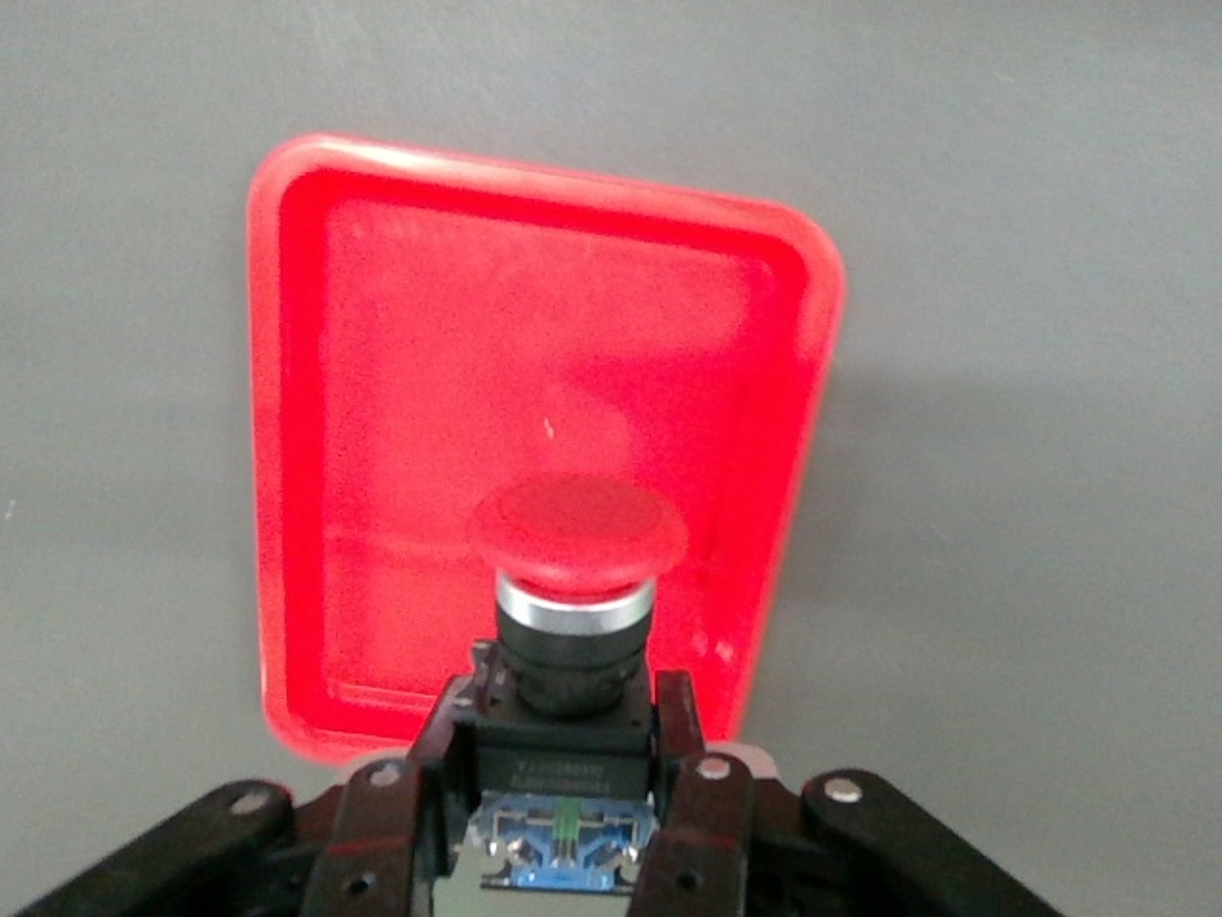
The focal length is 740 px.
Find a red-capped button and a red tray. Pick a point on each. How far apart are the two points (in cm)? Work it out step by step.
Red-capped button: pixel (569, 535), depth ≈ 13.2 cm
Red tray: pixel (472, 325), depth ≈ 36.5 cm
Difference across the image ≈ 10.3 cm
Depth difference = 36.5 − 13.2 = 23.3 cm
Straight-line distance = √(difference across the image² + depth difference²) = √(10.3² + 23.3²) = 25.5 cm
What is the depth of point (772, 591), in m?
0.417
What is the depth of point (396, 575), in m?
0.414
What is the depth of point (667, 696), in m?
0.146
